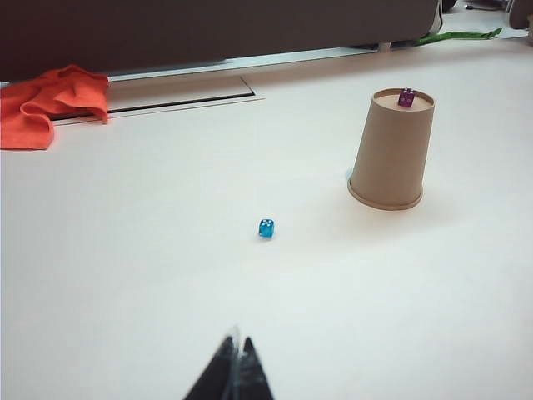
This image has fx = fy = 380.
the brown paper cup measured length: 111 millimeters.
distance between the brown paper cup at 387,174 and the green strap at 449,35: 689 millimeters.
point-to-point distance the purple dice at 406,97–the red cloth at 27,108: 470 millimeters.
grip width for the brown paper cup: 59 millimeters.
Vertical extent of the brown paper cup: 92 millimeters.
